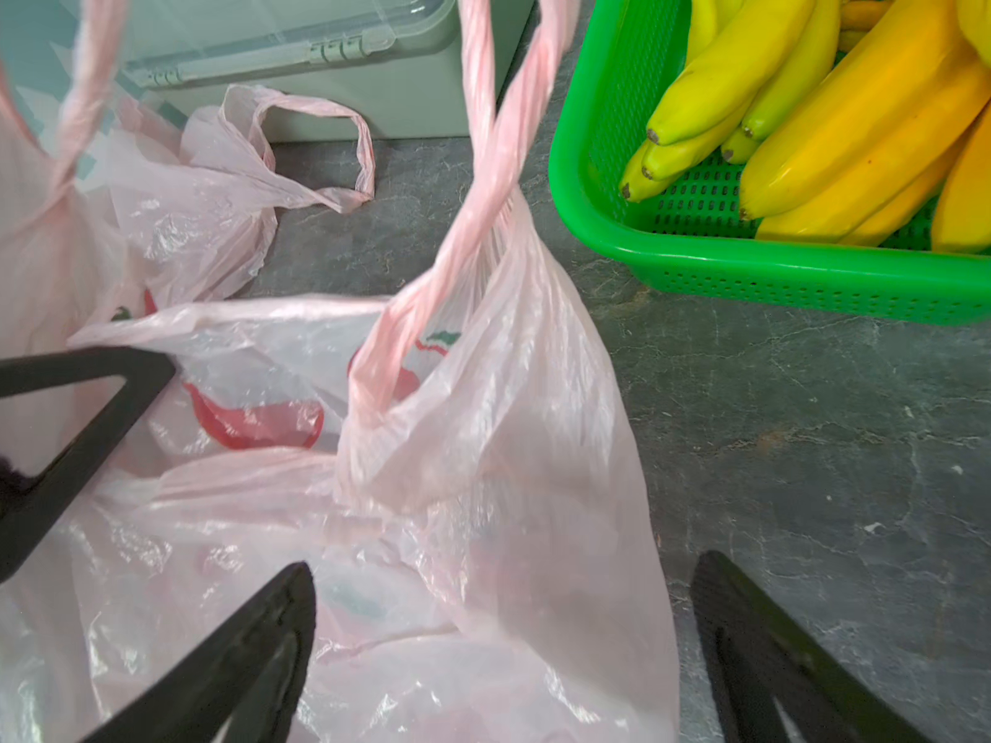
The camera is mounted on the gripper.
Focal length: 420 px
- Quick check: fingertips to the green basket at x=817, y=283, along the approach axis, how far (m)?
- Roughly 0.109m
- lateral offset of the green basket at x=817, y=283 from the gripper fingers (m)?
- Right by 0.133m
- wrist view, how much up or down to line the jaws with the green basket at x=817, y=283 (m)?
- Up by 0.036m
